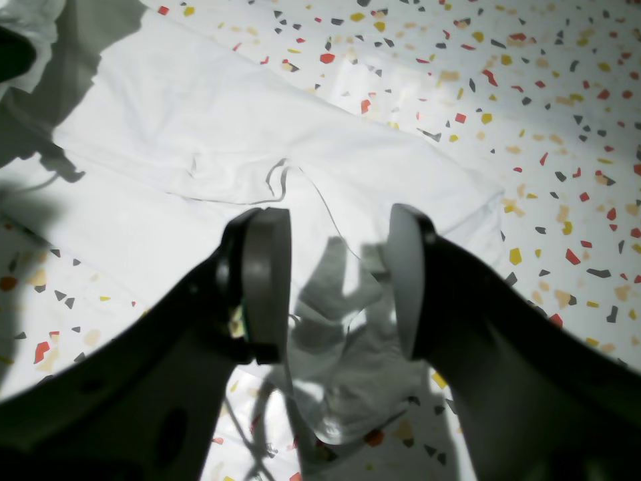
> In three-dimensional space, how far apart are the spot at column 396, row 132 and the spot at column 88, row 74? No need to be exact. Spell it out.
two hundred eighty-six millimetres
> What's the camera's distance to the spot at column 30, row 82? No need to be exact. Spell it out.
three hundred eight millimetres
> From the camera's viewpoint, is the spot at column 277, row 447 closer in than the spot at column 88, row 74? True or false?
true
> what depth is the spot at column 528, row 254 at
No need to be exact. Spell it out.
three hundred one millimetres
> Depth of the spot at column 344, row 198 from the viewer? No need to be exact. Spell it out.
three hundred eleven millimetres
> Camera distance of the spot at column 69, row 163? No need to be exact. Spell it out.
three hundred twenty-seven millimetres
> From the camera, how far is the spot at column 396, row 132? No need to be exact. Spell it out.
three hundred twenty-eight millimetres
